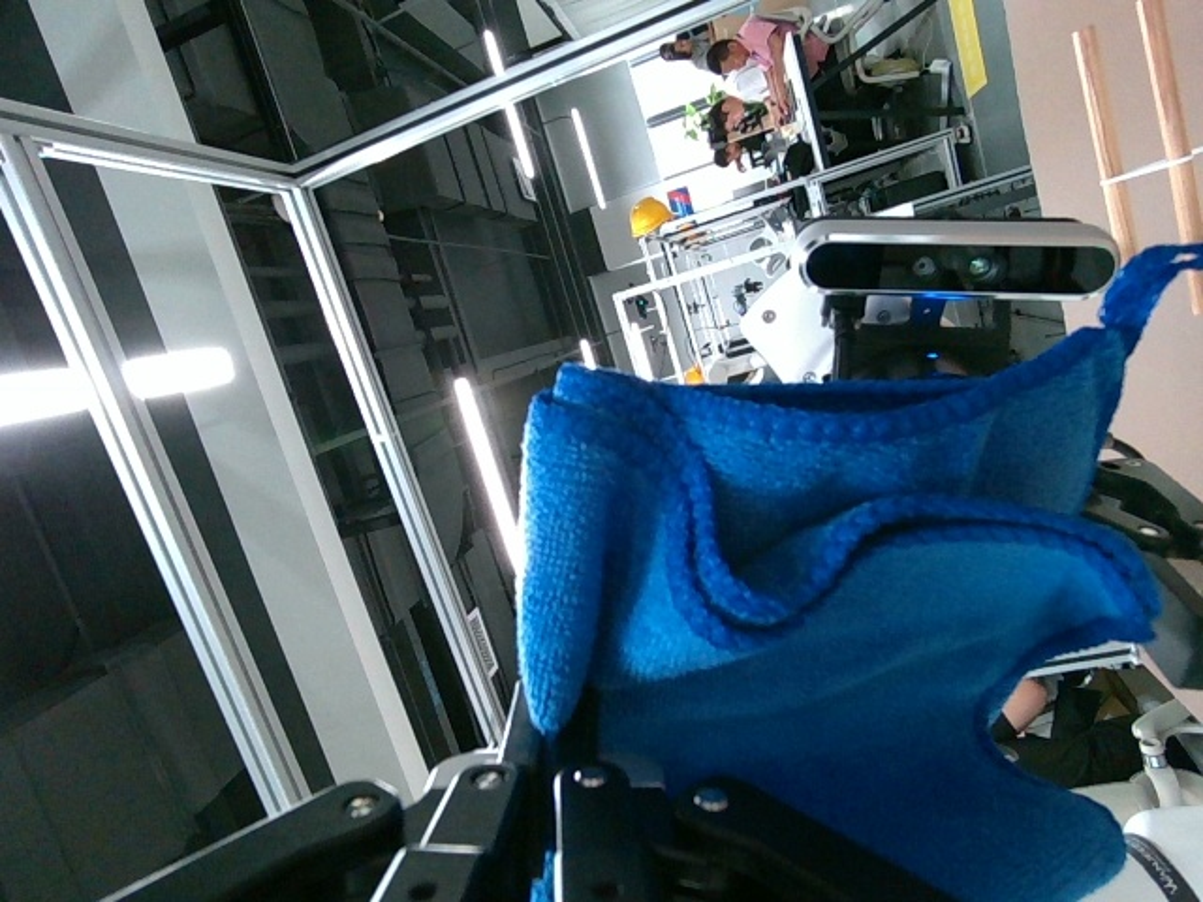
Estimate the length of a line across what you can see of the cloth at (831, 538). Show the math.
True size ~ 12.0 cm
Opposite edges: (521, 498), (1153, 581)
Size in pixels = sqrt((1153 - 521)**2 + (581 - 498)**2) = 637 px
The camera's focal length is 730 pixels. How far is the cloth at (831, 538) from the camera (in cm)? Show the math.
Distance = focal length * true size / size in pixels = 730 * 12.0 / 637 = 13.8 cm
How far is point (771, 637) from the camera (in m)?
0.129
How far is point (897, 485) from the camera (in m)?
0.129
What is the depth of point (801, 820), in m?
0.103
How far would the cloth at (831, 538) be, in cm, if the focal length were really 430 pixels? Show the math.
Distance = focal length * true size / size in pixels = 430 * 12.0 / 637 = 8.1 cm
